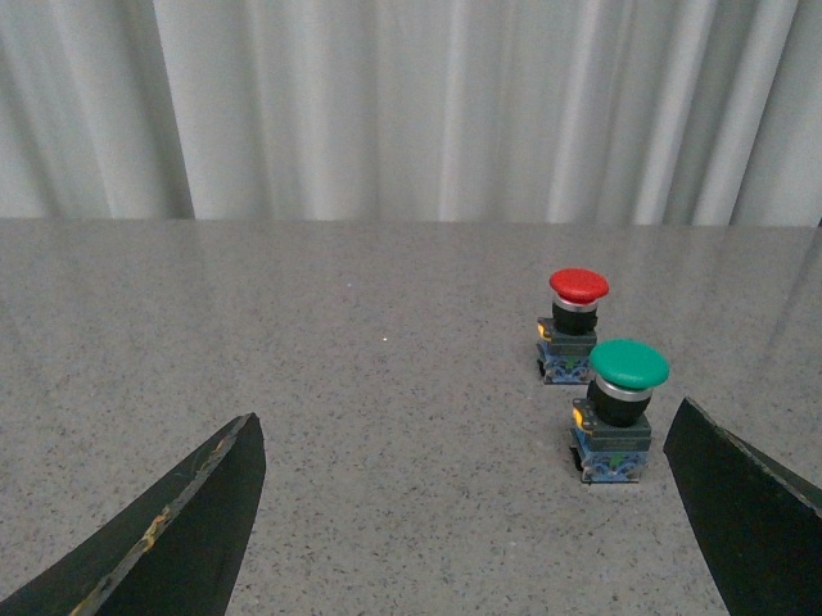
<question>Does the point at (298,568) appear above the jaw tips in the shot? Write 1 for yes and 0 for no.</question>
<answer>0.</answer>
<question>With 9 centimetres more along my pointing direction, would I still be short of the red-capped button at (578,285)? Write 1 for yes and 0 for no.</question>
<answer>1</answer>
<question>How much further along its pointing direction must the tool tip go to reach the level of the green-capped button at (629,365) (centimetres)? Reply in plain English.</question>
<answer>Along the tool axis, the green-capped button at (629,365) sits beyond the tool tip by 13.3 centimetres.</answer>
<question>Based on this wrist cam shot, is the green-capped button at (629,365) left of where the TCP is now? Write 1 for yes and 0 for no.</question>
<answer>0</answer>
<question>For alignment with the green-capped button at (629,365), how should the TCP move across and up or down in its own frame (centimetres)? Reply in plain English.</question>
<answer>To center the green-capped button at (629,365) on the tool axis, the gripper moves 10.2 centimetres to the right and 8.1 centimetres down.</answer>
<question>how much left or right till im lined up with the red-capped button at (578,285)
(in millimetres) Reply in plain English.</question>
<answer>The lateral move that lines the hand up with the red-capped button at (578,285) is 102 millimetres to the right.</answer>
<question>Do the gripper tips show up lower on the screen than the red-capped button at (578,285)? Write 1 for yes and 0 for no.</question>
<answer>1.</answer>
